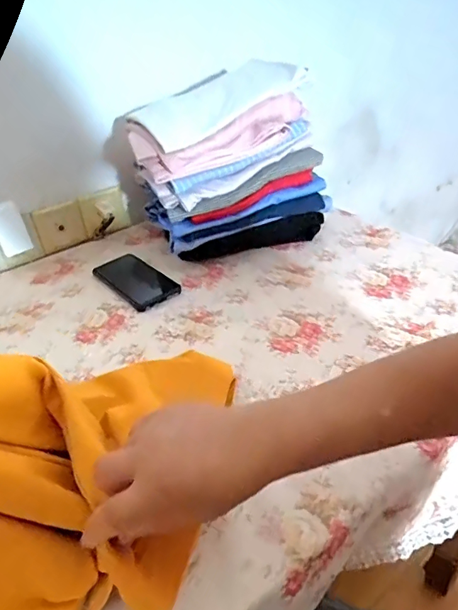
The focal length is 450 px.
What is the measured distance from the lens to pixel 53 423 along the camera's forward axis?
386 mm

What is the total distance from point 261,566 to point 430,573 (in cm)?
87.5

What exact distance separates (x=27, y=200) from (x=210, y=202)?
1.221ft

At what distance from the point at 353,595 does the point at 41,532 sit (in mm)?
965

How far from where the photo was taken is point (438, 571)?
1013mm

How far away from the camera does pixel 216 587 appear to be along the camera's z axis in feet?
1.163

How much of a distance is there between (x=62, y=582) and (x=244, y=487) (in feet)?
0.526

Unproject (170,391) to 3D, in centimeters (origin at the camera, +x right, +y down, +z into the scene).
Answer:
(-6.1, 8.9, 46.4)

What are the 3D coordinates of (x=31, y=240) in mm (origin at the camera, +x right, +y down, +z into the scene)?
(-351, -114, 796)

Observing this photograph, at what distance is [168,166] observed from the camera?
659mm

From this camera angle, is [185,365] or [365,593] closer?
[185,365]

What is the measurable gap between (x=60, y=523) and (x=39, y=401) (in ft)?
0.314

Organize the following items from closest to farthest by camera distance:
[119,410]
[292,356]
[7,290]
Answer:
[119,410], [292,356], [7,290]

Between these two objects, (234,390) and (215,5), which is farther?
(215,5)

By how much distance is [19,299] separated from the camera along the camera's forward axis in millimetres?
708

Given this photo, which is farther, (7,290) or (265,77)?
(7,290)

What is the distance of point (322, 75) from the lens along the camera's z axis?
0.973 meters

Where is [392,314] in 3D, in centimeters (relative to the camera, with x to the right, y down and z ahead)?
(22.3, 1.3, 61.1)

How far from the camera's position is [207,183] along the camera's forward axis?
2.235ft

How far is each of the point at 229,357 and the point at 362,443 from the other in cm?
25.3

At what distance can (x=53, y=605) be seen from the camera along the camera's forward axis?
0.333 metres

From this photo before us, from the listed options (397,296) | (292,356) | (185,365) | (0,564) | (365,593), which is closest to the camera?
(0,564)

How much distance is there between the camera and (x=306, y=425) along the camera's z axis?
33.0 centimetres
